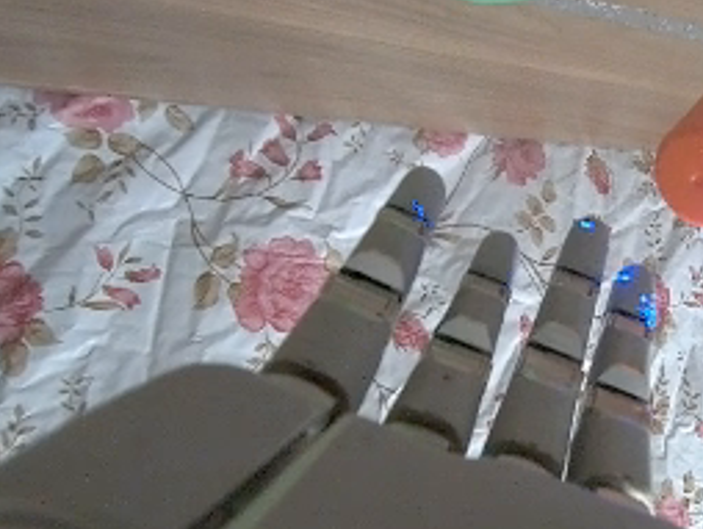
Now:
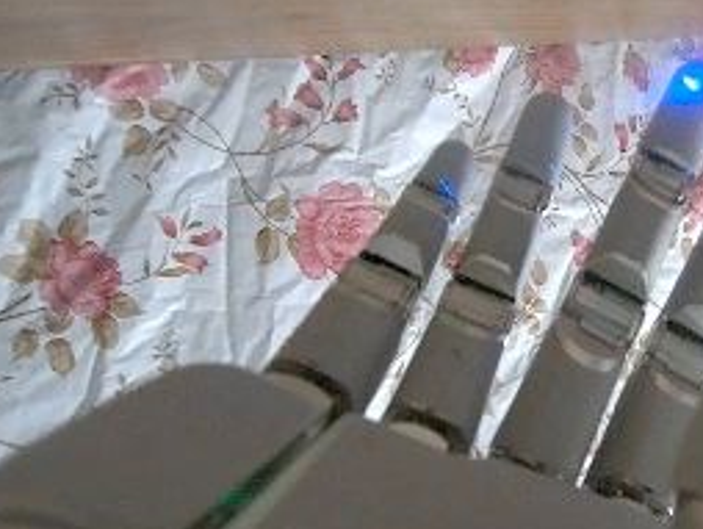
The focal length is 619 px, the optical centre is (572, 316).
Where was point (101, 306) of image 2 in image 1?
[13, 330]
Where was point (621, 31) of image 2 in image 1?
[587, 137]
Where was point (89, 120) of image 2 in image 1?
[42, 142]
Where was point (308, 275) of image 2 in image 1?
[245, 326]
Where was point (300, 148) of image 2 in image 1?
[258, 199]
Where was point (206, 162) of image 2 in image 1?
[157, 199]
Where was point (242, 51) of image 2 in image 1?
[214, 99]
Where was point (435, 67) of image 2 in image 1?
[405, 143]
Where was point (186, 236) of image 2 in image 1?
[122, 271]
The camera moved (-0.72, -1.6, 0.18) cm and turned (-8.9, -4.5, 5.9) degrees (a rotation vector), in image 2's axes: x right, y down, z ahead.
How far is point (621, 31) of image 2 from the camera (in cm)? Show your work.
In image 1: (587, 137)
Lens distortion: small, but non-square pixels can throw off triangulation
Estimated depth: about 64.4 cm
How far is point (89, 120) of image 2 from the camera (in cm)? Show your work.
In image 1: (42, 142)
Lens distortion: small, but non-square pixels can throw off triangulation
Estimated depth: about 48.2 cm
